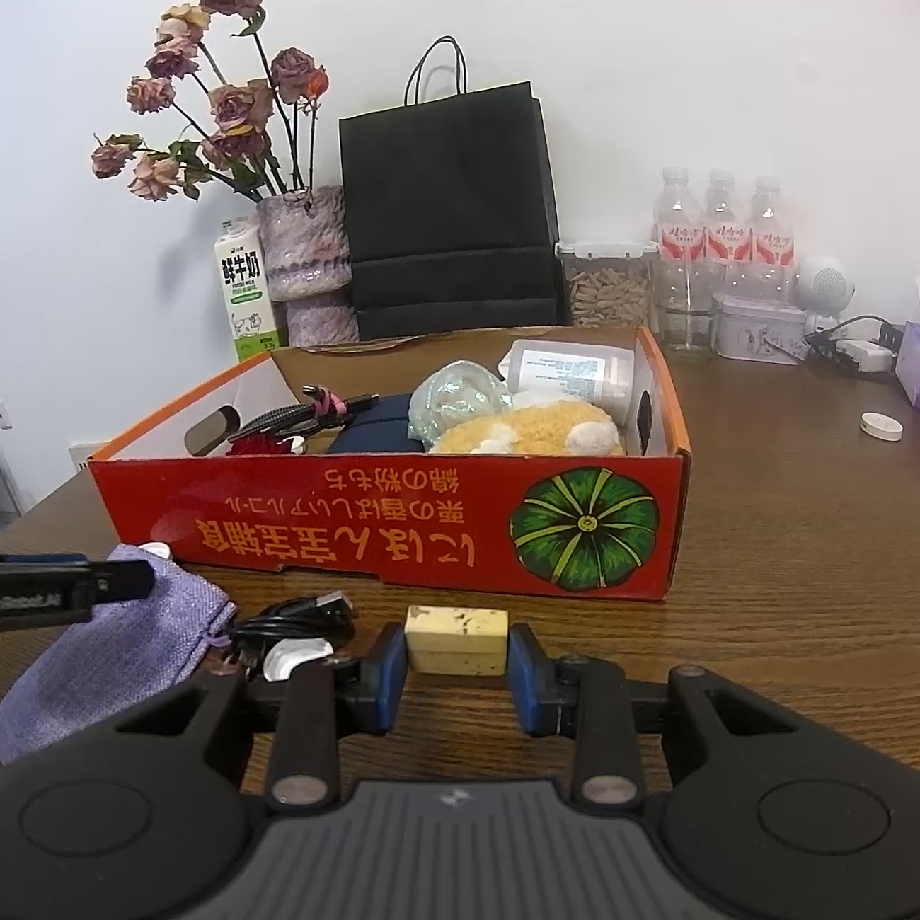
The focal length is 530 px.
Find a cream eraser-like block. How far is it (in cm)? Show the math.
Location: (449, 640)
Edge pixels: (454, 674), (457, 608)
Size in the image = sqrt((457 - 454)^2 + (674 - 608)^2) = 66 px
Real size: about 1.9 cm
Distance = focal length * real size / size in the image = 530 * 1.9 / 66 = 15.3 cm
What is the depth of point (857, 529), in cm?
23.7
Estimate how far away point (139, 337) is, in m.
0.89
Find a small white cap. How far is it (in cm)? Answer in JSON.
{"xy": [874, 423], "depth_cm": 33.3}
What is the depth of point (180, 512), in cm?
26.0
